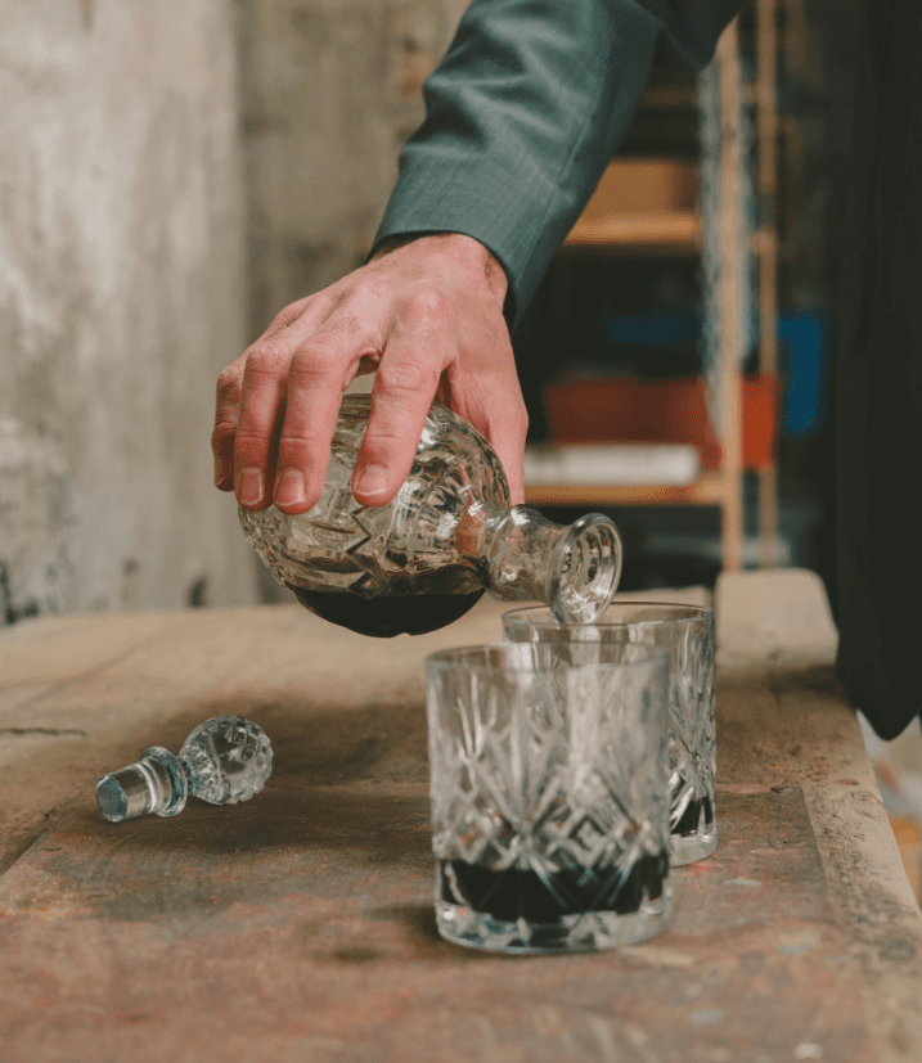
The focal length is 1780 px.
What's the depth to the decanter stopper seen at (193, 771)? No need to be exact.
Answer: The distance from the camera to the decanter stopper seen at (193, 771) is 78 centimetres.
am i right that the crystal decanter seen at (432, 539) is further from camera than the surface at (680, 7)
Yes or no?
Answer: No.
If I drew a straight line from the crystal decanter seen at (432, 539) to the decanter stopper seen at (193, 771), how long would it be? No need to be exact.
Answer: Taking depth into account, the crystal decanter seen at (432, 539) and the decanter stopper seen at (193, 771) are 15 centimetres apart.
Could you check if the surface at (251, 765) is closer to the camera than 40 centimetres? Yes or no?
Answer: No.
